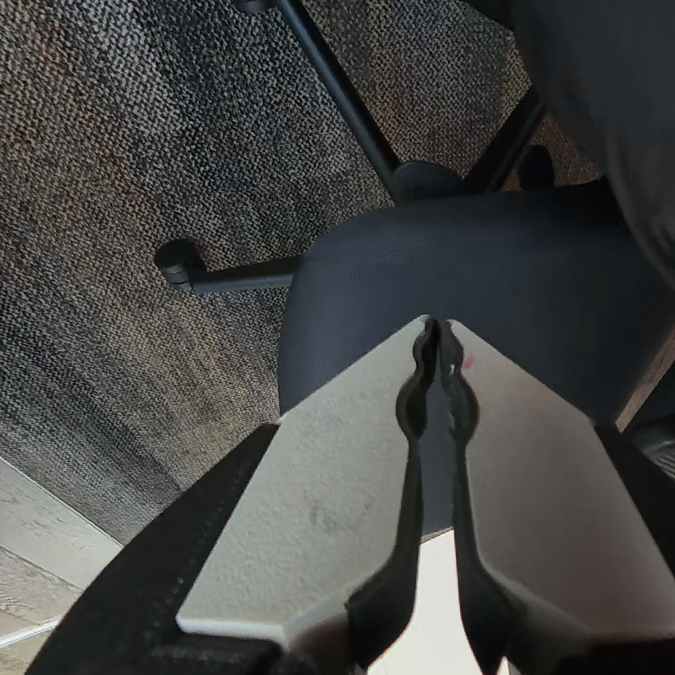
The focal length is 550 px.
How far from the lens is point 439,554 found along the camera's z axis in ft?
4.669

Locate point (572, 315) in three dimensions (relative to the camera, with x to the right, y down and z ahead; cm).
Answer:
(20.8, -1.8, 44.7)

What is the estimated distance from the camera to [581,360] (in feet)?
1.661

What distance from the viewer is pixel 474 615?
0.071 metres

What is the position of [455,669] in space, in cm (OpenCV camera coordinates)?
(29.9, 82.6, 125.8)

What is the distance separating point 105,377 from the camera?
1.037 metres

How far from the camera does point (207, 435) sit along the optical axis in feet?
4.039

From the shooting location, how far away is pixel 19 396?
3.339 ft

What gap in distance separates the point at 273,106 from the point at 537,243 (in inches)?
19.84

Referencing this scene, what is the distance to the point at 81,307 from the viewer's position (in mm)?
925

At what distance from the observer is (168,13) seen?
26.72 inches

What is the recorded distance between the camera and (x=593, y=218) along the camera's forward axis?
1.269ft

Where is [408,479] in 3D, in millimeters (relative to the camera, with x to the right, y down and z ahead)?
(12, 22, 82)
